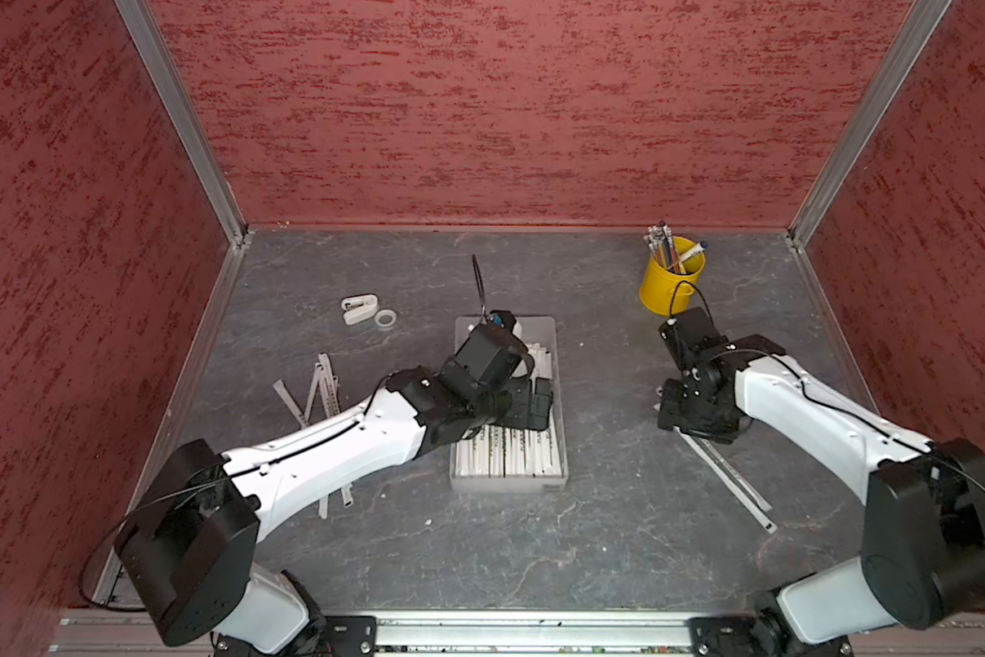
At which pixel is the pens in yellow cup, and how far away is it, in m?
(658, 238), 0.977 m
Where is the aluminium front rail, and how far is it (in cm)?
(959, 647), 77.5 cm
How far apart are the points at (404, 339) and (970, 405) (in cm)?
86.7
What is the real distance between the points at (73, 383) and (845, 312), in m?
1.287
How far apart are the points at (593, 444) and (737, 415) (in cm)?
23.3
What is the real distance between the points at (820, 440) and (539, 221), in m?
0.806
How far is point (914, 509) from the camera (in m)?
0.438
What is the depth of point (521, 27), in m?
0.926
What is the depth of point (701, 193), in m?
1.196
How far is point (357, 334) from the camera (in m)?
1.069
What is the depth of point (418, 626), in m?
0.782
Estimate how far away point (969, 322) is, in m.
0.840
